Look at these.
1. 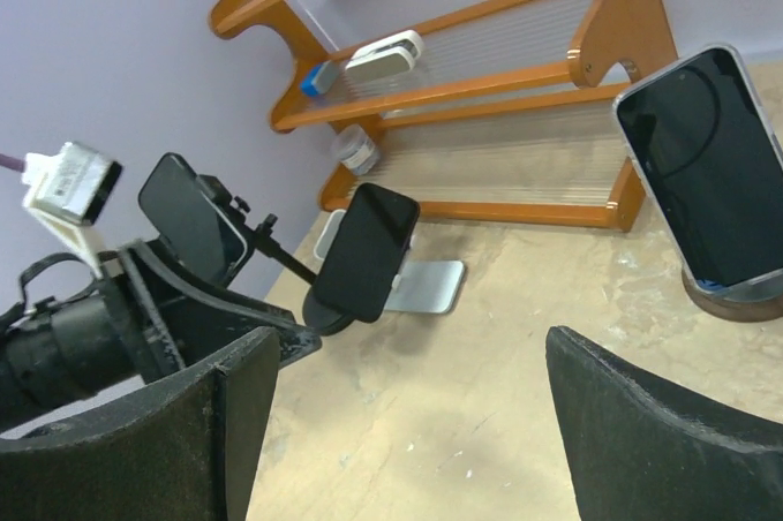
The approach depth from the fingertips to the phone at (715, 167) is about 16.9 cm.
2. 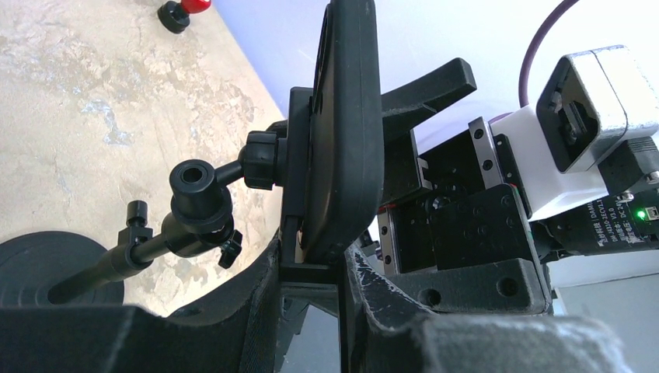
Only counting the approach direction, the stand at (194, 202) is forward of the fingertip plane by 2.0 cm.
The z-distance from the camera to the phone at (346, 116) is 8.8 cm.
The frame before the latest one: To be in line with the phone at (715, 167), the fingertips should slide 18.8 cm right.
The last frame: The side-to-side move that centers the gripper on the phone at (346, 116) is 1.1 cm right.
